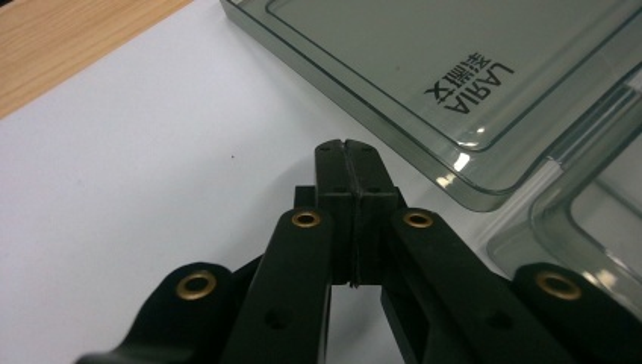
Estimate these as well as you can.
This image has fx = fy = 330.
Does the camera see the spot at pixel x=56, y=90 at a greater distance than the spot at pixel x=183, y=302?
Yes
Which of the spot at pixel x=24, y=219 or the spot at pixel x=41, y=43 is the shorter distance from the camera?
The spot at pixel x=24, y=219
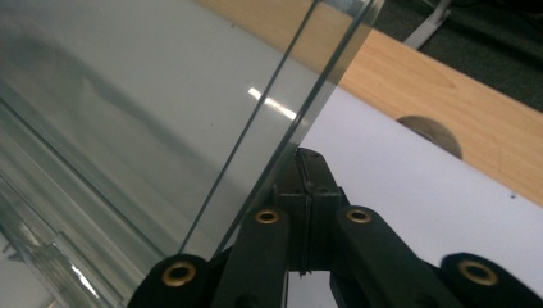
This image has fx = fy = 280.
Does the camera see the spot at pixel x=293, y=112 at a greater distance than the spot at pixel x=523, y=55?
No
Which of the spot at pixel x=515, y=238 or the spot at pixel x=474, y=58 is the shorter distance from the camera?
The spot at pixel x=515, y=238
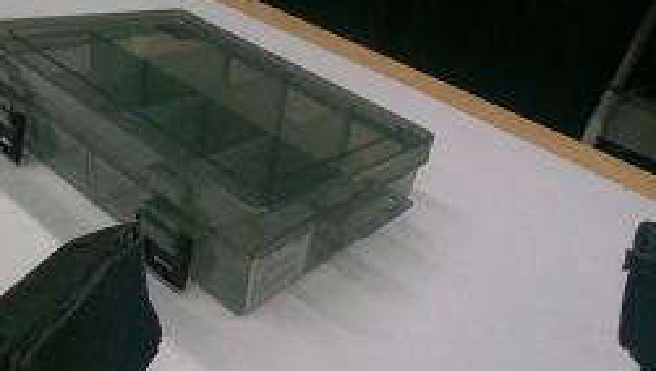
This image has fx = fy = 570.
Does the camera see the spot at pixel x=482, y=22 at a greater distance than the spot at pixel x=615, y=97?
Yes
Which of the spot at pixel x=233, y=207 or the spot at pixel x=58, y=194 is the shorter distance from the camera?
The spot at pixel x=233, y=207
